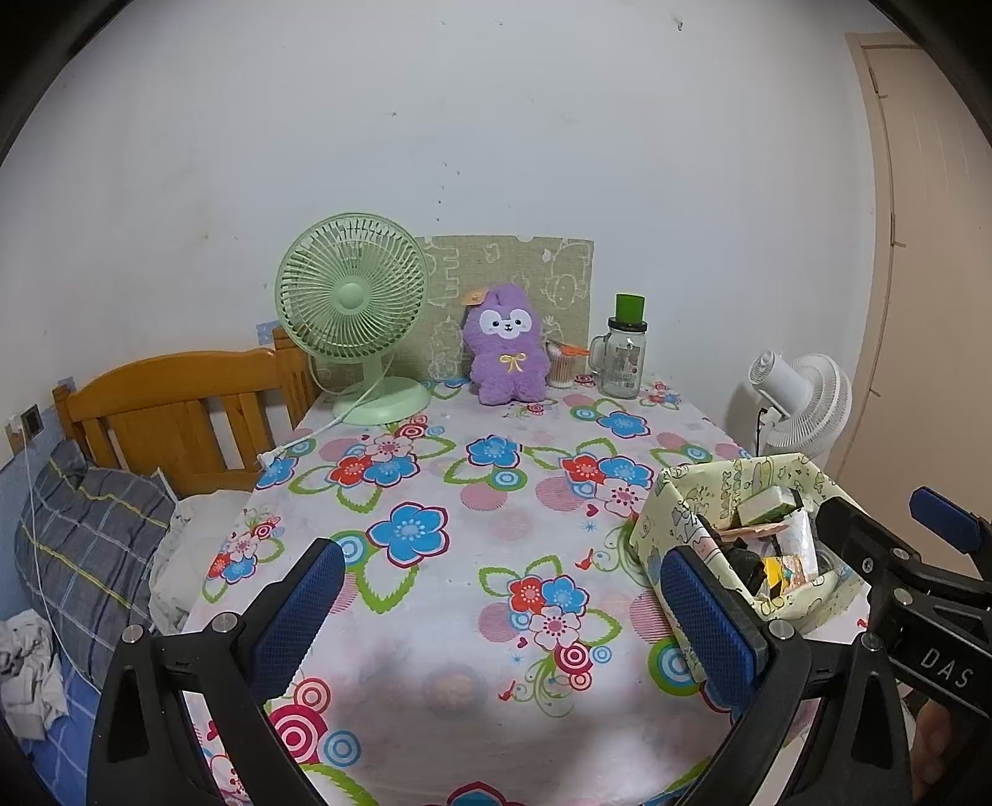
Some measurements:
Q: Is the breadth of the purple plush toy at (x=511, y=365) smaller than 10 centimeters? Answer yes or no.
A: No
Q: Which has more distance from the camera: the green fan at (x=353, y=278) or the purple plush toy at (x=511, y=365)?
A: purple plush toy
Q: Depth estimate for the flowered cloth at (x=494, y=653), please. Report lengths in centimetres. Number only.
A: 25.4
